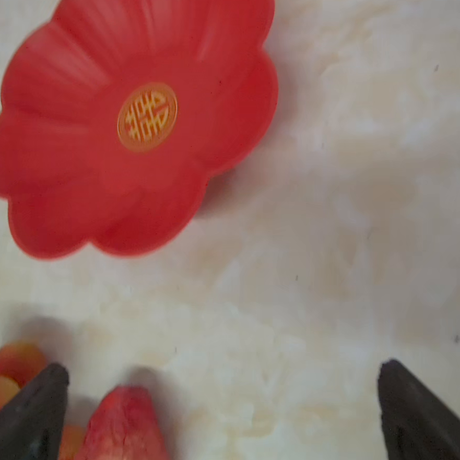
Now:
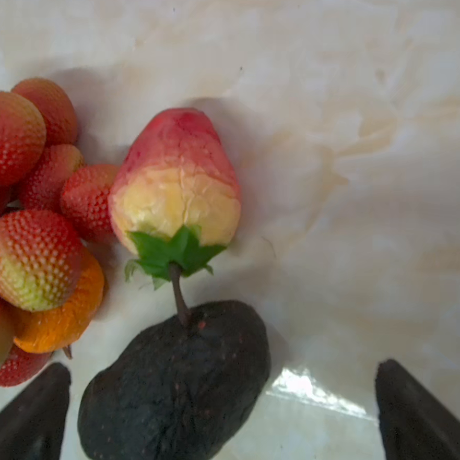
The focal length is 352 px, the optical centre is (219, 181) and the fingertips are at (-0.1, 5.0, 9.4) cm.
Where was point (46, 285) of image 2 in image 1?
out of view
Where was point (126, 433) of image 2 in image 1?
out of view
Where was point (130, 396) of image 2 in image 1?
out of view
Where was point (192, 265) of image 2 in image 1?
out of view
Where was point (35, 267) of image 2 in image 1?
out of view
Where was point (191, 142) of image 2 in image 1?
[133, 437]
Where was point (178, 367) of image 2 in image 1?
out of view
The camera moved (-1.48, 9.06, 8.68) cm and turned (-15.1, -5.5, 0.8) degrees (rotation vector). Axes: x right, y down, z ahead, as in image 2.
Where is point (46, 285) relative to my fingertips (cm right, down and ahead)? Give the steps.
In image 1: out of view, so can't triangulate
Depth ≈ 13.3 cm
Right of the camera ≈ -6.6 cm
Down from the camera ≈ 3.7 cm
Offset = (right, down, depth) - fingertips = (-6.6, 3.7, 13.3) - (-0.1, 5.0, 9.4) = (-6.5, -1.3, 3.9) cm
Between the fingers? no
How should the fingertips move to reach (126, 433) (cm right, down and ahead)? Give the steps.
In image 1: out of view, so can't triangulate
Depth ≈ 11.6 cm
Right of the camera ≈ -3.1 cm
Down from the camera ≈ 7.8 cm
Offset = (right, down, depth) - fingertips = (-3.1, 7.8, 11.6) - (-0.1, 5.0, 9.4) = (-3.0, 2.8, 2.2) cm
Between the fingers? no
